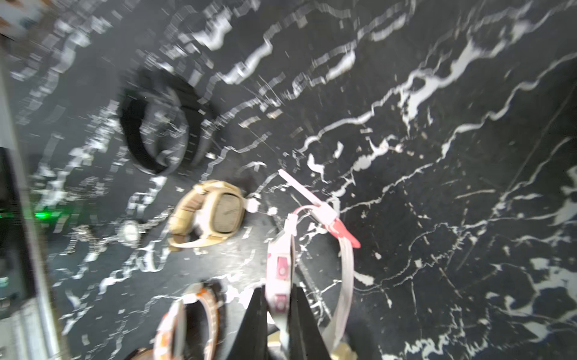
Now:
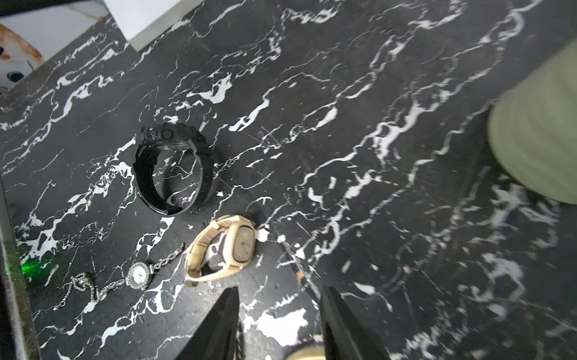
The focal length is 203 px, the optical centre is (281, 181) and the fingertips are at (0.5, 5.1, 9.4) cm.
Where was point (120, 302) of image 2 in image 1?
[116, 257]
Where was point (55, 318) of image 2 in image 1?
[65, 262]
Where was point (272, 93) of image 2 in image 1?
[278, 35]
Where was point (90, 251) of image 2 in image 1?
[90, 204]
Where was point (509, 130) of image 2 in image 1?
out of view
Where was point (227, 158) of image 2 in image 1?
[218, 115]
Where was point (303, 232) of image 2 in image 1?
[297, 206]
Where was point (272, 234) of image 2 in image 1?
[263, 205]
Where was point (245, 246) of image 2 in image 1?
[229, 216]
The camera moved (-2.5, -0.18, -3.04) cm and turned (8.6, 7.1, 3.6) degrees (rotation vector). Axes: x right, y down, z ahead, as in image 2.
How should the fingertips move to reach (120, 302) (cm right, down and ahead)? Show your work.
Same point in image 1: (116, 257)
Lens distortion: small
Without the rotation = (116, 257) rotated by (-8.6, -7.1, -3.6) degrees = (60, 321)
Parallax in x = 60 - 120 = -60 px
Pixels from centre = 60 - 281 = -221 px
Depth = (focal length * move right - pixels from centre * move ahead) / parallax = (203 * (-2.5) - (-221) * (-3.04)) / (-60) = (-507.5 - 671.84) / (-60) = -1179.34 / (-60) = 19.7 cm
Right of the camera: about -15.6 cm
Down from the camera: about 11.1 cm
Offset = (right, down, depth) - fingertips = (-15.6, 11.1, 19.7) - (0.5, 5.1, 9.4) = (-16.1, 6.0, 10.3) cm
Between the fingers? no
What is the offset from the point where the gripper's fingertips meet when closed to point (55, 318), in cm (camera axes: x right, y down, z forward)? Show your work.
Same point in image 1: (65, 262)
Lens distortion: small
Without the rotation = (65, 262) rotated by (-8.6, -7.1, -3.6) degrees = (-14, 337)
Parallax in x = -14 - 55 = -69 px
Pixels from centre = -14 - 281 = -295 px
Depth = (focal length * move right - pixels from centre * move ahead) / parallax = (203 * (-2.5) - (-295) * (-3.04)) / (-69) = (-507.5 - 896.8) / (-69) = -1404.3 / (-69) = 20.4 cm
Right of the camera: about -22.8 cm
Down from the camera: about 13.0 cm
Offset = (right, down, depth) - fingertips = (-22.8, 13.0, 20.4) - (0.5, 5.1, 9.4) = (-23.3, 7.9, 11.0) cm
Between the fingers? no
